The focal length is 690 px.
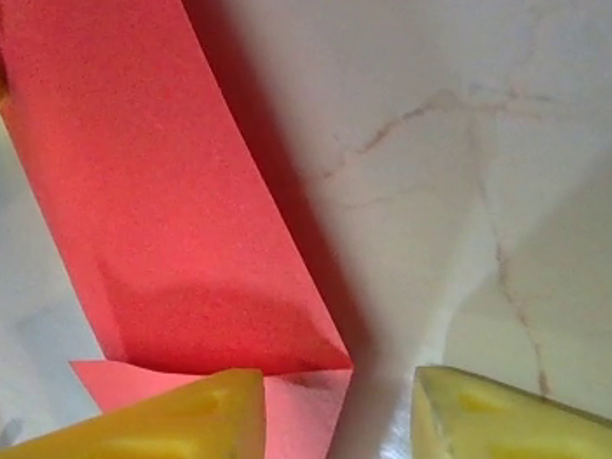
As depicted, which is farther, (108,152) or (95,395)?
(95,395)

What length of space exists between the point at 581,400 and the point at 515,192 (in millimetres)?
26

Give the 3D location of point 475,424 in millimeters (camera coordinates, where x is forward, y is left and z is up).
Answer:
(76, -18, -21)

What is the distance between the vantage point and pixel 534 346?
0.078 meters

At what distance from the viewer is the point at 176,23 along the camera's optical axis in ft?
0.305

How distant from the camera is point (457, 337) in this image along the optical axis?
0.087 meters

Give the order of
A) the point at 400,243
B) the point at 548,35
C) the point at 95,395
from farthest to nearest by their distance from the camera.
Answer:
1. the point at 95,395
2. the point at 400,243
3. the point at 548,35

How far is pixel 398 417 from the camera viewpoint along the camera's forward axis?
0.341 feet

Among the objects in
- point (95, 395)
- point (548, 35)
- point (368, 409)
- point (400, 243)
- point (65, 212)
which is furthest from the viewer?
point (95, 395)

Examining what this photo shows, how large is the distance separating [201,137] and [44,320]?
0.134 m

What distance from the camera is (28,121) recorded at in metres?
0.145

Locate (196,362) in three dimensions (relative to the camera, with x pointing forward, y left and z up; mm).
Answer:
(136, 21, -25)

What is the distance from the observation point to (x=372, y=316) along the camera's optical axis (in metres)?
0.097

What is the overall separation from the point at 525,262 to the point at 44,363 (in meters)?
0.200

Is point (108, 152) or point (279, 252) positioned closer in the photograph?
point (279, 252)

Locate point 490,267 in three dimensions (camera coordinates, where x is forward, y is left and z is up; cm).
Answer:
(7.7, -2.1, -0.4)

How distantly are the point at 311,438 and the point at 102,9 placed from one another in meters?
0.077

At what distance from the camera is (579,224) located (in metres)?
0.066

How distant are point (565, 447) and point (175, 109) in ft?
0.228

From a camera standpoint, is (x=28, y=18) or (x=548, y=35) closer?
(x=548, y=35)

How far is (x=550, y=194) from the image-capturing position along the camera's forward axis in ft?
0.220

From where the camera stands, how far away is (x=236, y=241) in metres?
0.108

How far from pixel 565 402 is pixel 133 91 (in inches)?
3.04
